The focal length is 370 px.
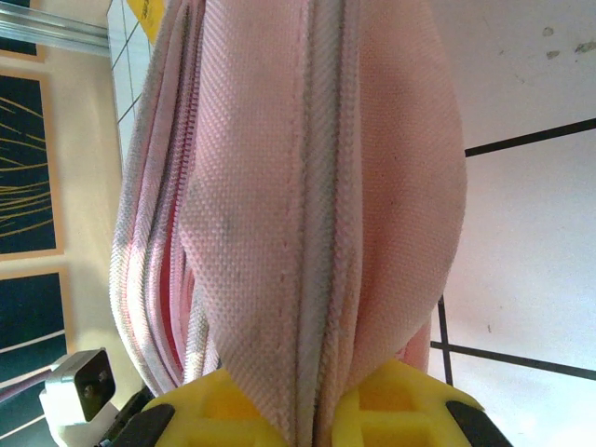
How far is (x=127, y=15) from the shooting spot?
574 millimetres

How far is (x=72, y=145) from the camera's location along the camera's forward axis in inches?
26.97

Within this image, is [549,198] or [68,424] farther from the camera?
[68,424]

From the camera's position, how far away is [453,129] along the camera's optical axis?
76 millimetres

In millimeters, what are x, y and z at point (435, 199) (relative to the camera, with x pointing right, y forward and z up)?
(27, 72, 5)

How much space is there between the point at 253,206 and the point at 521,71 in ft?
0.513

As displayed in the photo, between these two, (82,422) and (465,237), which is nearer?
(465,237)

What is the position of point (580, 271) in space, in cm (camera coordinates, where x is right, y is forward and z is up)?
(11.5, 14.7, -1.8)

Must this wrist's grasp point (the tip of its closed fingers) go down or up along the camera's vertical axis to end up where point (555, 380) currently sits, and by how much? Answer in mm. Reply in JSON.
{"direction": "down", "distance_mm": 32}

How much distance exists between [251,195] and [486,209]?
0.150 metres

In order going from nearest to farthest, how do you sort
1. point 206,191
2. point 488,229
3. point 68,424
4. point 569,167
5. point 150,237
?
1. point 206,191
2. point 150,237
3. point 569,167
4. point 488,229
5. point 68,424

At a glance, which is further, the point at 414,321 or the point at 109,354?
the point at 109,354

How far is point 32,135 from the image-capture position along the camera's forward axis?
650 millimetres

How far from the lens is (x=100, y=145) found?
711mm

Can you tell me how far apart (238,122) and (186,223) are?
0.019m

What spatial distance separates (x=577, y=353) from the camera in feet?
0.495

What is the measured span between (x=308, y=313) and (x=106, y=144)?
0.781m

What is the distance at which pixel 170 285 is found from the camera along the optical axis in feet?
0.278

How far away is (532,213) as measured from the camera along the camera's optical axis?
159mm

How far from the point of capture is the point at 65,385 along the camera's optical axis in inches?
10.29

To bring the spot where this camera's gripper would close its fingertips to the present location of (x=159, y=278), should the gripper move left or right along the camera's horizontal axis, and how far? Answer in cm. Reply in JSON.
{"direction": "left", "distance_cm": 3.4}

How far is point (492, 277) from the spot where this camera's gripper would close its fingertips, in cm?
12.3

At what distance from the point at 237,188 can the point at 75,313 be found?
0.746 m

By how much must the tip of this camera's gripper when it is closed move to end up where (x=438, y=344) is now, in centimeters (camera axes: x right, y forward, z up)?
(7.5, 10.9, -3.0)

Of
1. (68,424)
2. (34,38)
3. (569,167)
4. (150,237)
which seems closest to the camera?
(150,237)

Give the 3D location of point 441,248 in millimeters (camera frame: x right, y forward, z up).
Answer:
(28, 72, -4)
